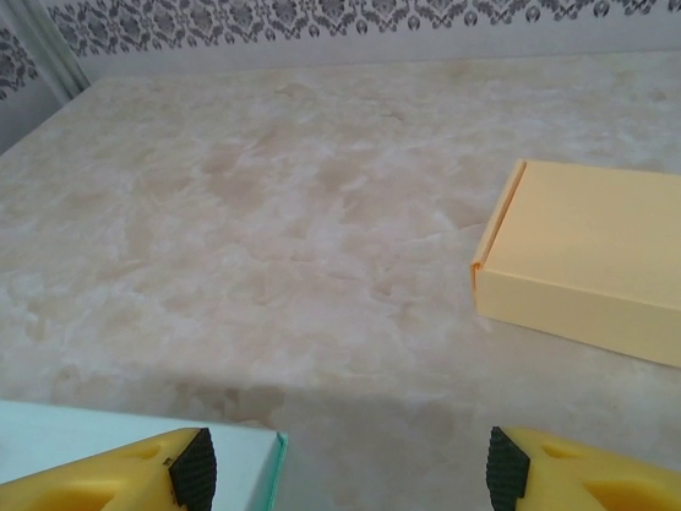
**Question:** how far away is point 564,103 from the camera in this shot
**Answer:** Approx. 42.3 cm.

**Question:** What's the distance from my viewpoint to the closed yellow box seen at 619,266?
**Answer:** Approx. 24.0 cm.

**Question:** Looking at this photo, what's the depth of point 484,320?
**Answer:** Approx. 28.6 cm.

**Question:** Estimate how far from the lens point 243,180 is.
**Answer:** Approx. 45.2 cm.

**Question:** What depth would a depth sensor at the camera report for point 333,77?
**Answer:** Approx. 56.1 cm.

